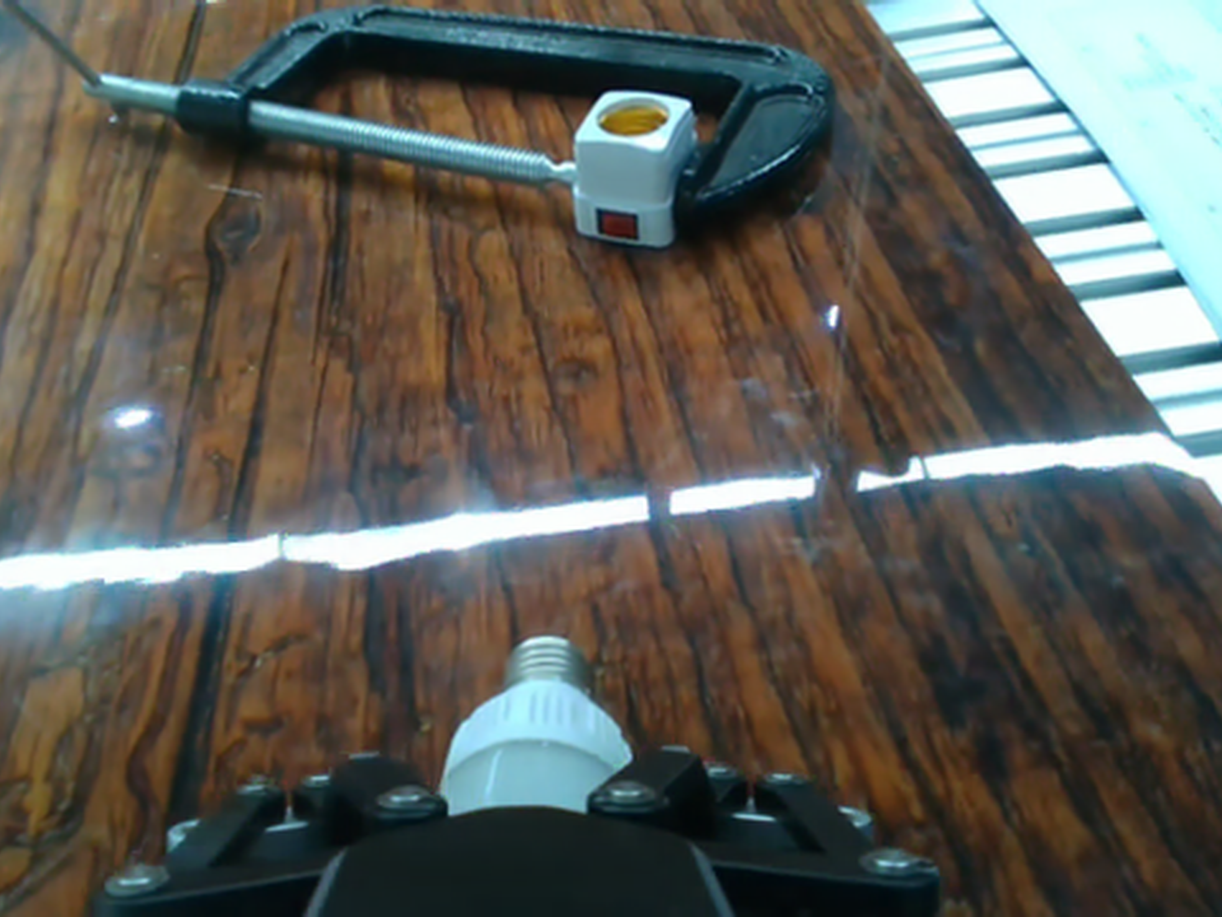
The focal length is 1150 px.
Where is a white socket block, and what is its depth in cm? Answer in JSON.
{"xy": [630, 164], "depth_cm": 45.3}
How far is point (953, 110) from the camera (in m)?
0.52
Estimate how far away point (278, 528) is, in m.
0.40
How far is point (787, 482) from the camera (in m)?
0.38
